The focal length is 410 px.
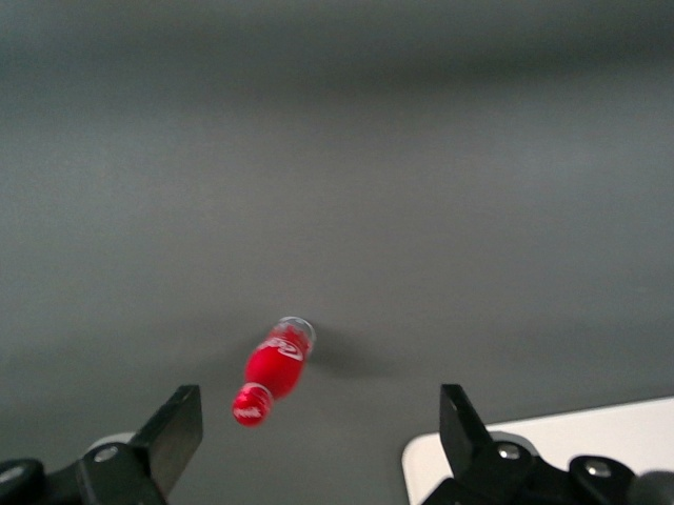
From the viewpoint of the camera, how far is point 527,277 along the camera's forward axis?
47.8cm

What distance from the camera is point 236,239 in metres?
0.491

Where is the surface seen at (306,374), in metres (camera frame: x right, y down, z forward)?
(-0.043, 0.150, 0.504)

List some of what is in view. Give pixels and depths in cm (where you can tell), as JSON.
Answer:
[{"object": "tray", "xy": [548, 453]}, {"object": "bottle", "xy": [272, 371], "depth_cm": 37.1}]

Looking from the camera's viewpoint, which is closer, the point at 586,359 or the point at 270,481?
the point at 586,359

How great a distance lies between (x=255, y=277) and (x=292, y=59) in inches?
10.23

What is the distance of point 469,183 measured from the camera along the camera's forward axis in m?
0.471

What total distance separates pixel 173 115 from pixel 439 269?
0.367 meters

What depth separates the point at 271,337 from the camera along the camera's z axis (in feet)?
1.425

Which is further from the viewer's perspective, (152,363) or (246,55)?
(152,363)

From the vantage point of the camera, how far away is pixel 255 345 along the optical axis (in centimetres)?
50.4

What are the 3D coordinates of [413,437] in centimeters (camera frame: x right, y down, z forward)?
(8.9, 23.0, 50.3)

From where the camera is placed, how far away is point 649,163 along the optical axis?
459 mm

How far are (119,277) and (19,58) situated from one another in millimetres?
287

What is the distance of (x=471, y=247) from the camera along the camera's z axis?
47.8cm

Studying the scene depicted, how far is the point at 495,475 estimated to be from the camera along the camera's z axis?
0.086m

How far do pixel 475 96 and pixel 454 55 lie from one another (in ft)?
0.171
